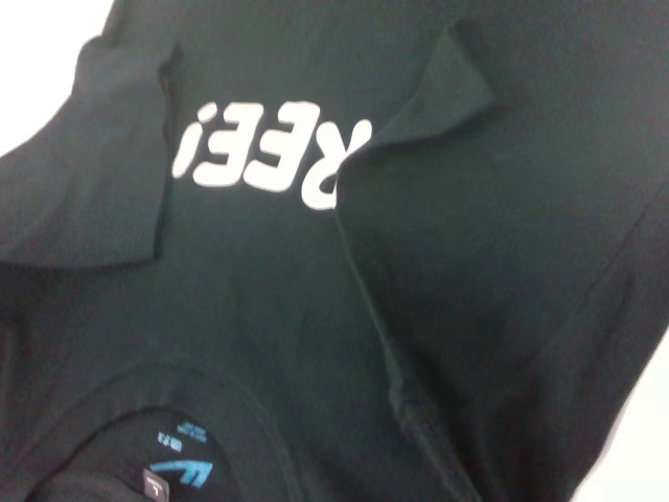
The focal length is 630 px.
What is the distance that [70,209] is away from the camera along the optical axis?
42.7cm

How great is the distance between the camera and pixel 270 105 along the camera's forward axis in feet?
1.230

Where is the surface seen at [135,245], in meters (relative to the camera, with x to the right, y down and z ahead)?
(-0.123, -0.005, 0.380)

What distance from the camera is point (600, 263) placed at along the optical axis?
24.9 cm

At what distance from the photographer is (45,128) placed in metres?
0.486

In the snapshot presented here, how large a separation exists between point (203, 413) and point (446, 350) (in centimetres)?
12.4

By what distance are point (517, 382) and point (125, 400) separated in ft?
0.666

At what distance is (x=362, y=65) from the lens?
0.351m

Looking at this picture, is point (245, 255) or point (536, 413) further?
point (245, 255)

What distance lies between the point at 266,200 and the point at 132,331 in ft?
0.341

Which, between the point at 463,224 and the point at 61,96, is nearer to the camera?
the point at 463,224

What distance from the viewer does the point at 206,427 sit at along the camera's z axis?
303 mm

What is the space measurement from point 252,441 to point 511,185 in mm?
162

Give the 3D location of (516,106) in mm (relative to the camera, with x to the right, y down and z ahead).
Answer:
(81, -68, 293)

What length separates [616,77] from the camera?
0.277 meters

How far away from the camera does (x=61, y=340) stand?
376 millimetres

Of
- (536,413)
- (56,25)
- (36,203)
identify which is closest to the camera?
(536,413)

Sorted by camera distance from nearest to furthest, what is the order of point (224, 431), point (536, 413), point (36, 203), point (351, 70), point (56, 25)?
point (536, 413)
point (224, 431)
point (351, 70)
point (36, 203)
point (56, 25)

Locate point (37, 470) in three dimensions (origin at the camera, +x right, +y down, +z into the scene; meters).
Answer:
(-0.163, 0.117, 0.343)

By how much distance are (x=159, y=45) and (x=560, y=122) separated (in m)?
0.302

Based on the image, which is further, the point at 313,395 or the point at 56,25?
the point at 56,25

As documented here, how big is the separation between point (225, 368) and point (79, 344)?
4.28 inches

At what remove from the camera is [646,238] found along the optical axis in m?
0.246
